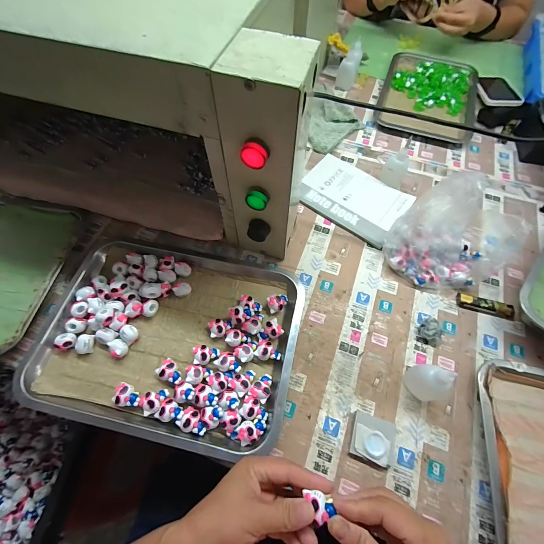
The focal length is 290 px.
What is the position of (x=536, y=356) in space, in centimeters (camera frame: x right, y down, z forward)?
(37.9, 12.2, 40.9)

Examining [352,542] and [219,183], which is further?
[219,183]

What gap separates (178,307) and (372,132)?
55.1 cm

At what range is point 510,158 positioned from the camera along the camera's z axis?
1.923 feet

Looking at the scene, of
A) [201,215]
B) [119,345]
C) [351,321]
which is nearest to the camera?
[119,345]

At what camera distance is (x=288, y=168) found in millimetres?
307

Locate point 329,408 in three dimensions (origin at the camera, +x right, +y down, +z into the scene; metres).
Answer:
(0.076, 0.179, 0.374)

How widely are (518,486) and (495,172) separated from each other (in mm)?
536

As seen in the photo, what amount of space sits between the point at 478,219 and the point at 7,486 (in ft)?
3.09

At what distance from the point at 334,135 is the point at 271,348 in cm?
47.0

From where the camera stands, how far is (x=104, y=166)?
0.56m

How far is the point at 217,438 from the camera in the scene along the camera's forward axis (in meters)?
0.35

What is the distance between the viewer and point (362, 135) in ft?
2.04

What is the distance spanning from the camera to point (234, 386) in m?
0.37

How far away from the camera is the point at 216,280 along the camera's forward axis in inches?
17.80

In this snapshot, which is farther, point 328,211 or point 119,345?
point 328,211

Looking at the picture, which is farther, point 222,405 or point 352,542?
point 222,405

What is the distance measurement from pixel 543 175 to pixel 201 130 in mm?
666

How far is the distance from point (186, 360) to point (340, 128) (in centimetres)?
55.5

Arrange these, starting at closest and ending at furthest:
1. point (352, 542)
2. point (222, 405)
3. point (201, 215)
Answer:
point (352, 542)
point (222, 405)
point (201, 215)

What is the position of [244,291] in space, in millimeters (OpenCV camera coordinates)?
(-43, 30, 446)

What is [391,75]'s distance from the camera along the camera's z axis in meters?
0.69

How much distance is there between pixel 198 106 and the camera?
0.912ft
